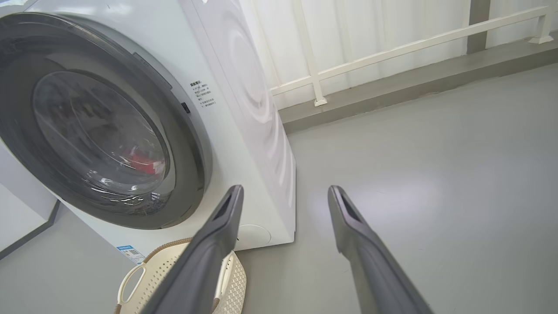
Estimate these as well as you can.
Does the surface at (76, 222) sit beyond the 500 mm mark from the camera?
Yes.

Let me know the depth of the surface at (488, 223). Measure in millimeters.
498 mm.

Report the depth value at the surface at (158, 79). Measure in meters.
0.343 m.

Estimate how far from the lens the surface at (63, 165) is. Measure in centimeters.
50.9 cm.

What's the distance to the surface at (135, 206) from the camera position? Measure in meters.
0.533 m.

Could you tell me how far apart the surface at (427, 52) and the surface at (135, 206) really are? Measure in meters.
1.626 m.

